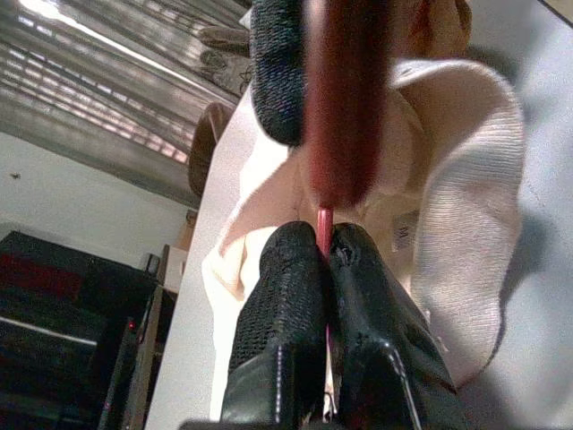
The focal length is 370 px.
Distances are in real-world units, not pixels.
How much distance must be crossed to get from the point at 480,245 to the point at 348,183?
0.179ft

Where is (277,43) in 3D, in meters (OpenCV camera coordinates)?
(-0.003, -0.039, 0.084)

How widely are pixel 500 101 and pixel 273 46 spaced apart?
57 mm

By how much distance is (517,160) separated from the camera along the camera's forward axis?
0.09 m

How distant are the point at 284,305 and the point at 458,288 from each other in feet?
0.25

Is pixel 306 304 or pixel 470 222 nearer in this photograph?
pixel 306 304

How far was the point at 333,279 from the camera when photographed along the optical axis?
0.07 metres

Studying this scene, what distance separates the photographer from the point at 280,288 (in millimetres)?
65

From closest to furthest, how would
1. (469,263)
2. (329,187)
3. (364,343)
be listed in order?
(364,343), (329,187), (469,263)

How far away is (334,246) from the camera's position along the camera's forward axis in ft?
0.26

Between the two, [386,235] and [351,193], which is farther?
[386,235]

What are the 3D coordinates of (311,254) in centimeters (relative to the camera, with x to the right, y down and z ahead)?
(0.4, 0.9, 7.3)

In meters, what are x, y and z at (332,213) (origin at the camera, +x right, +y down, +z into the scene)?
(0.010, 0.000, 0.082)

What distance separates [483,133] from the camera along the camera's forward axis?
95mm

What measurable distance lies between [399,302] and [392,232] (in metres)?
0.09

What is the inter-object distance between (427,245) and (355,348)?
7.0 cm

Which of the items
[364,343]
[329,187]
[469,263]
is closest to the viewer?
[364,343]

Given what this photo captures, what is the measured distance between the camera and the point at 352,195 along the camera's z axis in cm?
8.1

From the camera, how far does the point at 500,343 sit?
11.8 centimetres

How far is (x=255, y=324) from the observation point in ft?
0.20

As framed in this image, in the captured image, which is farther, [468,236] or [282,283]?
[468,236]

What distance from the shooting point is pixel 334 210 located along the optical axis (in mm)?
83

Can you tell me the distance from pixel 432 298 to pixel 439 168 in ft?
0.14
